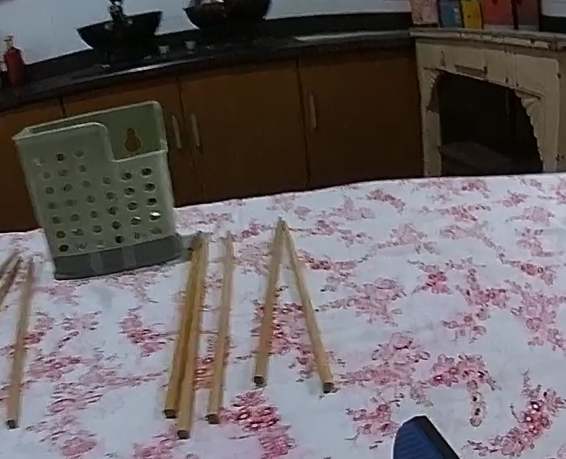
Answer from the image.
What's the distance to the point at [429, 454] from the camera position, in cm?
9.6 centimeters

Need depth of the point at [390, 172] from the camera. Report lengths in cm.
172.4 centimeters

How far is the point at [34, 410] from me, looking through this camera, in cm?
27.3 centimeters

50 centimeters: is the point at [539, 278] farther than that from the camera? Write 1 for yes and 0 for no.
0

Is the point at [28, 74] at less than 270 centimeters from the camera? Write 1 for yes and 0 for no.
1

